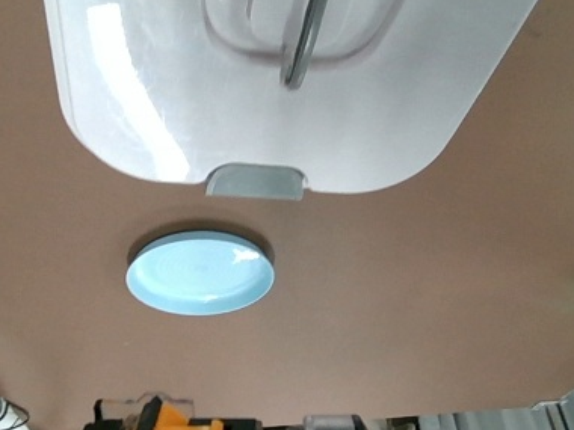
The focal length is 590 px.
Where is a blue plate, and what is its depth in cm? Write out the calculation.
Position in the image: (189, 273)
Edges: (127, 273), (274, 273)
Size in the image = 274 - 127 = 147 px
Actual size: about 18.3 cm
Distance = focal length * actual size / size in the image = 590 * 18.3 / 147 = 73.4 cm
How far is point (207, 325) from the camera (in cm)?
89.1
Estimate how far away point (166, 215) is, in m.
0.66
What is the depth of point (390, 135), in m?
0.35
